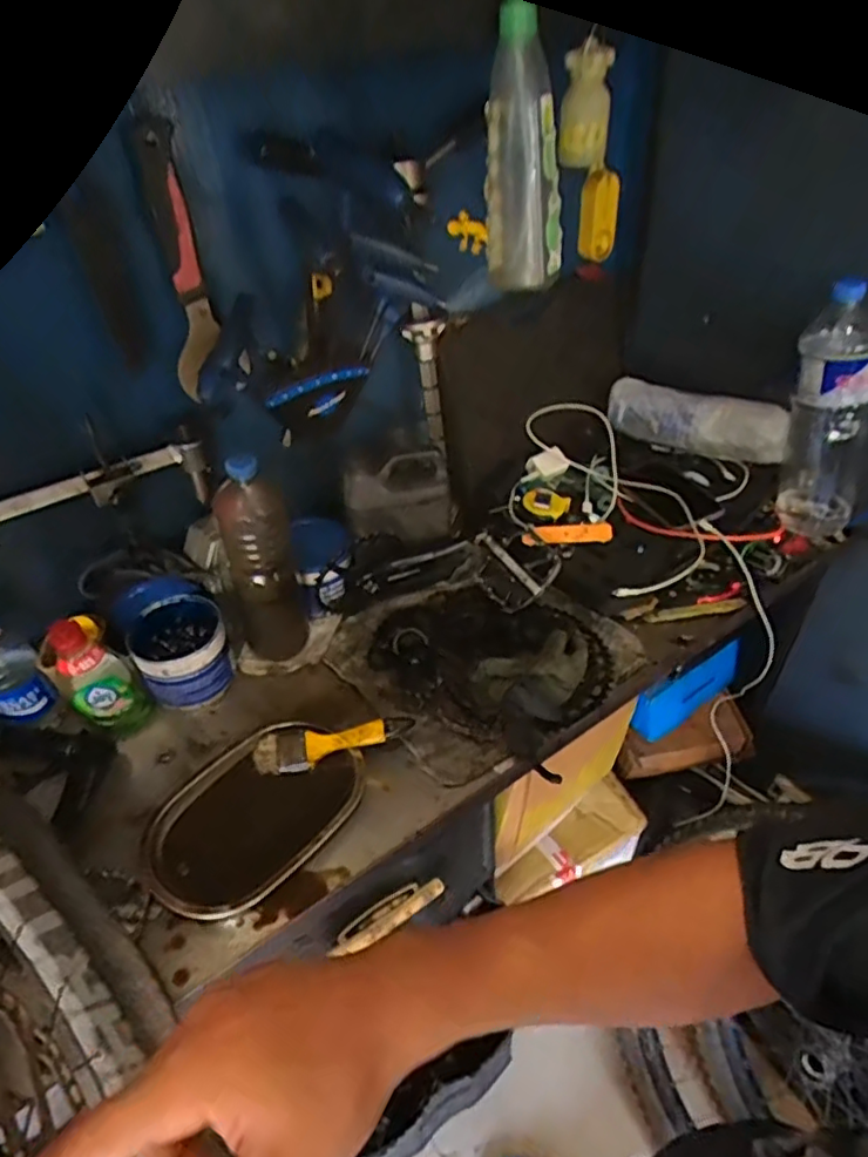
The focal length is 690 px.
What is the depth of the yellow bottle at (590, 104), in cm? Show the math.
Edge pixels: (592, 36), (579, 170)
Real size across the line of sight: about 11.3 cm
Size in the image = sqrt((592 - 579)^2 + (170 - 36)^2) = 135 px
Depth = focal length * real size / size in the image = 690 * 11.3 / 135 = 57.8 cm
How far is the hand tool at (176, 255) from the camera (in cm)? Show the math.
Edge pixels: (143, 113), (197, 398)
Real size across the line of sight: about 27.3 cm
Size in the image = sqrt((197 - 143)^2 + (398 - 113)^2) = 290 px
Depth = focal length * real size / size in the image = 690 * 27.3 / 290 = 65.0 cm
